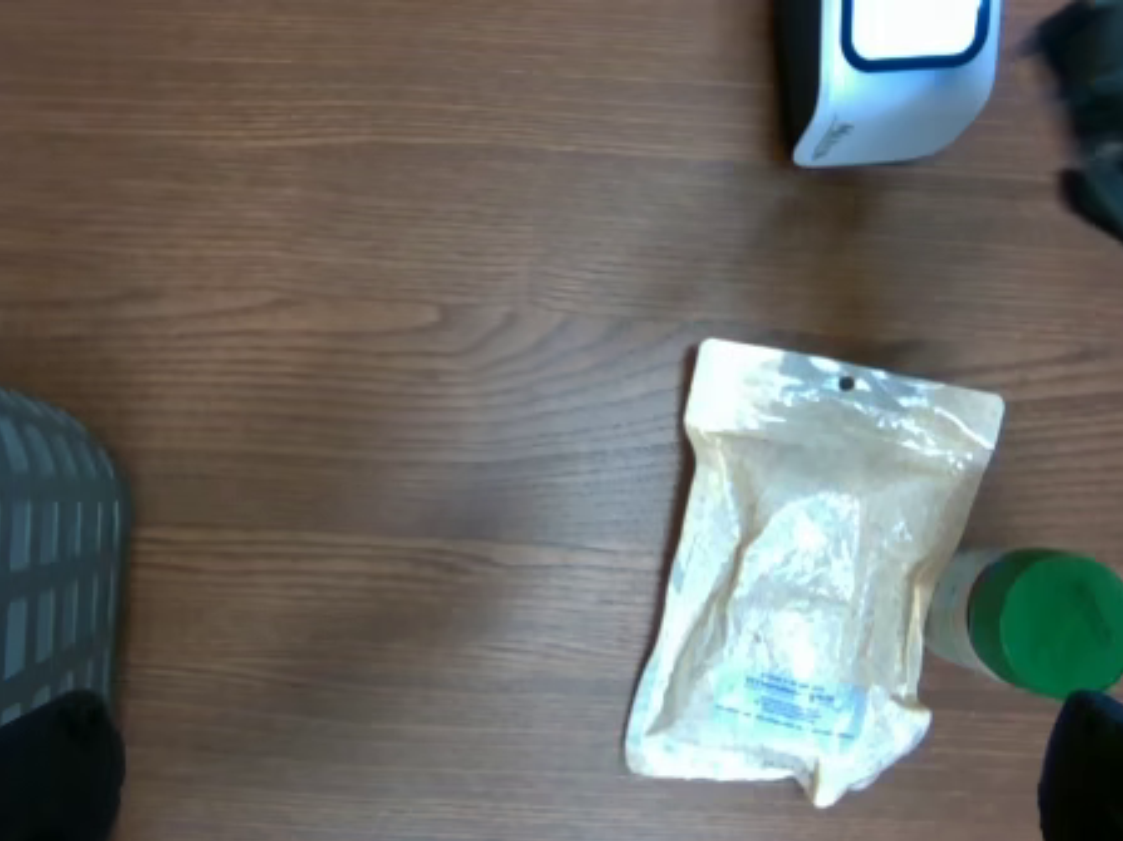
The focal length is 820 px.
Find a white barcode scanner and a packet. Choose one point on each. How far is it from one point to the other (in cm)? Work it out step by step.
White barcode scanner: pixel (888, 61), depth ≈ 38.4 cm
Packet: pixel (842, 448), depth ≈ 41.9 cm
Difference in the image plane ≈ 18.3 cm
Depth difference = 41.9 − 38.4 = 3.5 cm
Total distance = √(difference in the image plane² + depth difference²) = √(18.3² + 3.5²) = 18.6 cm
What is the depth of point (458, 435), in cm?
43.0
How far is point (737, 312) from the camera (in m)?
0.442
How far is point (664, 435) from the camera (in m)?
0.437
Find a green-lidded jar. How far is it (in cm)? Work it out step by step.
Location: (1031, 623)
Edges: (1014, 685), (1058, 551)
Apparent size = √((1058 − 1014)² + (685 − 551)²) = 141 px
Physical size ≈ 6.3 cm
Depth = focal length × physical size / apparent size = 820 × 6.3 / 141 = 36.6 cm
